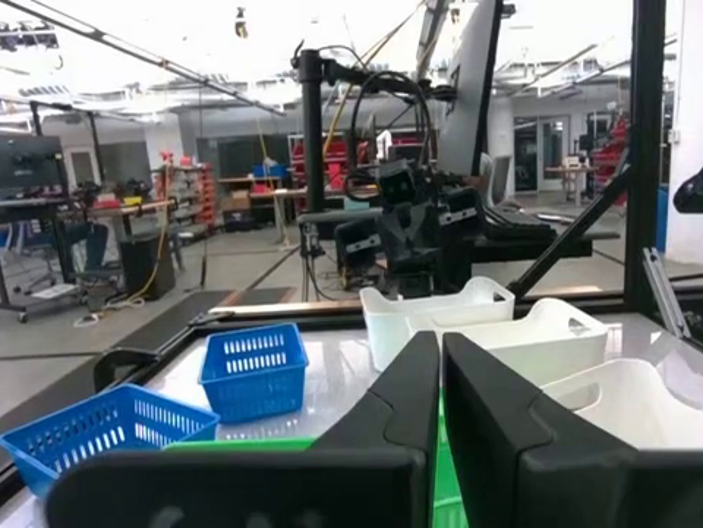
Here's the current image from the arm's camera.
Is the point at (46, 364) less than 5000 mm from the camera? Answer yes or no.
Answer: yes
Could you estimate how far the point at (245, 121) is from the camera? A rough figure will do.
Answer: around 462 cm
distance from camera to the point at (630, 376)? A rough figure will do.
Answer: around 42 cm
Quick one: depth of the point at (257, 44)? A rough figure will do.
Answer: around 433 cm
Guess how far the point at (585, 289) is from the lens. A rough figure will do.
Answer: around 71 cm
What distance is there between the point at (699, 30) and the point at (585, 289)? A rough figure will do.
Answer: around 342 cm
